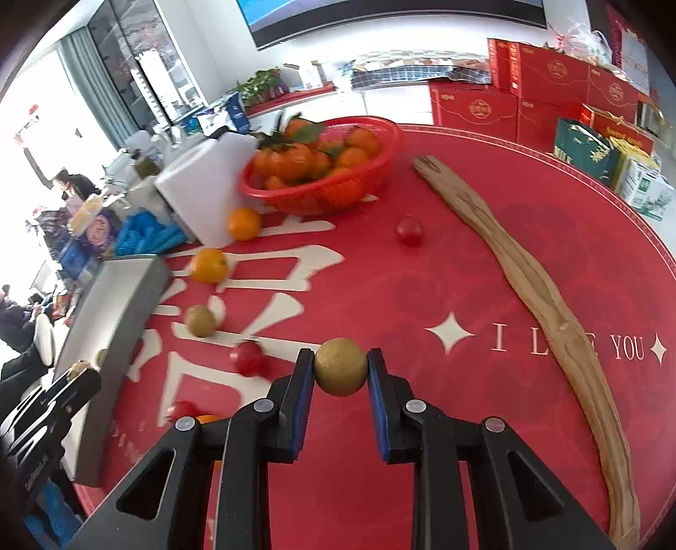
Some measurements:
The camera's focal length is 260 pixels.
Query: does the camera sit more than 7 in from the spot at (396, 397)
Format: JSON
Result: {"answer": false}
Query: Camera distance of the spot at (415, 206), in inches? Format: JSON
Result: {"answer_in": 8.5}
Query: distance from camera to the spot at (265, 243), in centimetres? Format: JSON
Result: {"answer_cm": 23.9}
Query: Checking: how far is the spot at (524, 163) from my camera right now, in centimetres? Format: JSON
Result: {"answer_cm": 21.9}
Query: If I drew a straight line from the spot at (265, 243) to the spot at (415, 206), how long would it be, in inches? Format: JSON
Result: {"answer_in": 5.6}
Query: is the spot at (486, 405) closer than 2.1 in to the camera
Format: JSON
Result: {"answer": false}
